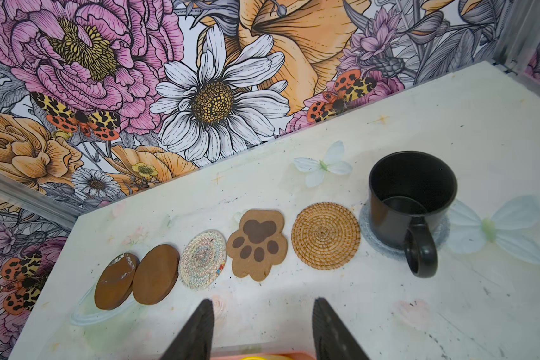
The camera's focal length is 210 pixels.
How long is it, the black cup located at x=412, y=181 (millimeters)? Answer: 118
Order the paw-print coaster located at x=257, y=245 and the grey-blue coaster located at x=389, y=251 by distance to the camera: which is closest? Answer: grey-blue coaster
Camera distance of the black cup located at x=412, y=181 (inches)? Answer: 11.1
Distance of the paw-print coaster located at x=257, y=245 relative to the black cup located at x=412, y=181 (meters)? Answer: 0.251
